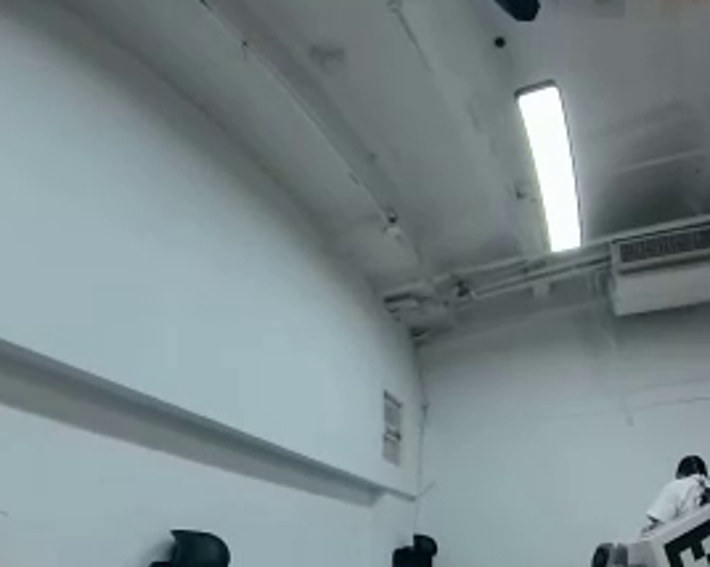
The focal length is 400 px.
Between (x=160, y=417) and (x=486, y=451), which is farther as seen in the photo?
(x=486, y=451)

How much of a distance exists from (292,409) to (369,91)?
1859mm

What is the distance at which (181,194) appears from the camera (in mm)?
1779

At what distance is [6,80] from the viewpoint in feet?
3.751

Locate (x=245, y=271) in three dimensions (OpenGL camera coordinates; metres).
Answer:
(-0.541, 0.075, -2.010)

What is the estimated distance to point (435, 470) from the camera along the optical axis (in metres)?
3.426

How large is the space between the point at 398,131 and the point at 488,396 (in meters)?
2.335

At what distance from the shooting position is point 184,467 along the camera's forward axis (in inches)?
55.39

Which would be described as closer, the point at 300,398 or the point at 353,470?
the point at 300,398

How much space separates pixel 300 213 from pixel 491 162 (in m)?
1.307

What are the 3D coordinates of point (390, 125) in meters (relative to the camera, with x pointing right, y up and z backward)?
(0.245, 0.971, -2.631)

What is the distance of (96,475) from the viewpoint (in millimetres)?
1054

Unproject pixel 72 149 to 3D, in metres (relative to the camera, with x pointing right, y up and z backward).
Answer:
(-1.011, 0.591, -1.317)

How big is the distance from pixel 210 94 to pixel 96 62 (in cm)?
66.5

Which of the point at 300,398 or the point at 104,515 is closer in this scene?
the point at 104,515

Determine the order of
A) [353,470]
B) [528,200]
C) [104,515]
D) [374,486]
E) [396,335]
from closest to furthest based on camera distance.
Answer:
[104,515]
[353,470]
[374,486]
[528,200]
[396,335]

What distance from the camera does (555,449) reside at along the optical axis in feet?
10.292

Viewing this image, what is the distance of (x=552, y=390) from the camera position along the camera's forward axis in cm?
343.8

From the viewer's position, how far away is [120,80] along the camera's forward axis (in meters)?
1.698

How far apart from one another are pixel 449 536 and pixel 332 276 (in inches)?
91.91

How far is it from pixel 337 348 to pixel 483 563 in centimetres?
213.3

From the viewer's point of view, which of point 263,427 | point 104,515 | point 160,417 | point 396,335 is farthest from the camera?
point 396,335

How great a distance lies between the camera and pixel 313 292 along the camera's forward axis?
101.52 inches
